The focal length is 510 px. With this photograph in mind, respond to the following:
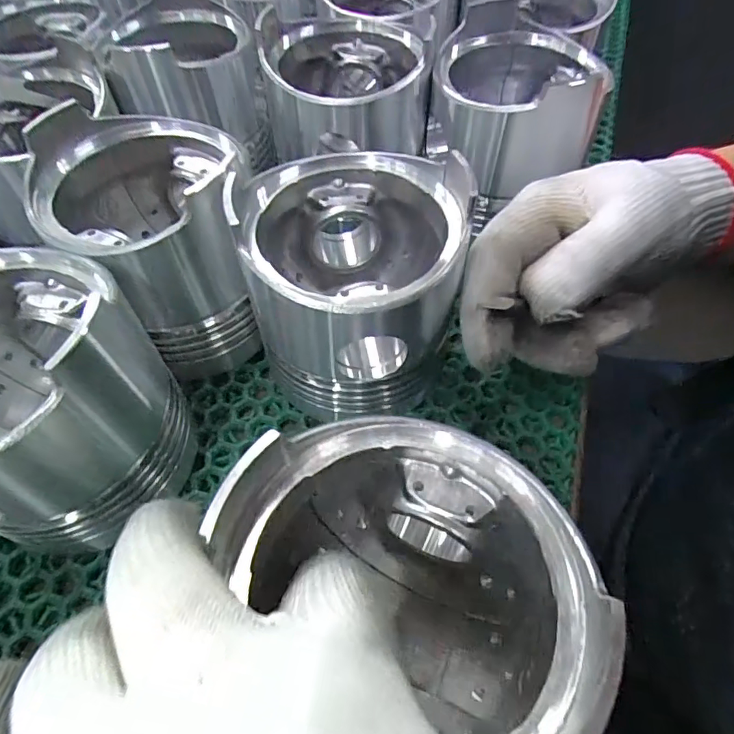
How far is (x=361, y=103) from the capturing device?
0.761 ft

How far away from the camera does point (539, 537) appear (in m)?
0.123

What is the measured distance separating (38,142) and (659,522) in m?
0.390

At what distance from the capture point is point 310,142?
0.821 feet

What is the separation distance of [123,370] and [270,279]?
0.220 ft

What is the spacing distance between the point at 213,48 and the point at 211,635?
314mm

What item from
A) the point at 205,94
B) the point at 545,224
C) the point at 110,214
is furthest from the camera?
the point at 205,94

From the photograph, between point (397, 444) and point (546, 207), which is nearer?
point (397, 444)

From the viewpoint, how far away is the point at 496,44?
0.874 ft

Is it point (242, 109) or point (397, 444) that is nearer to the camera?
point (397, 444)

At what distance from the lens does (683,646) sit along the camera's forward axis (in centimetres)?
26.5

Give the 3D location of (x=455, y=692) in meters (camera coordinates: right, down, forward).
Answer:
(0.026, 0.094, 0.147)

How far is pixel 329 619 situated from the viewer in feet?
0.341

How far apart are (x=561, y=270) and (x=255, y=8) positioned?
243mm

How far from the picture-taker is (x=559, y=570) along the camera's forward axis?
11.7 centimetres

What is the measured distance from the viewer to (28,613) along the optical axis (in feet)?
0.613

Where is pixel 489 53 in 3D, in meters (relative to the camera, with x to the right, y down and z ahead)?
(0.065, -0.166, 0.269)

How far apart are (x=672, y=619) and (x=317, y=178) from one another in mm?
293

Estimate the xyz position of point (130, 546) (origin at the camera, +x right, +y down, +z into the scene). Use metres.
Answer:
(-0.052, 0.040, 0.112)

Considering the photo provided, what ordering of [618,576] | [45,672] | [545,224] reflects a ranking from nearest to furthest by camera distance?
[45,672]
[545,224]
[618,576]

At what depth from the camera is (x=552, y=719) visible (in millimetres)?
100

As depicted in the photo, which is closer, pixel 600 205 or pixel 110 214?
pixel 600 205

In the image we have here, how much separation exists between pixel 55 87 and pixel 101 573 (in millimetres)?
226
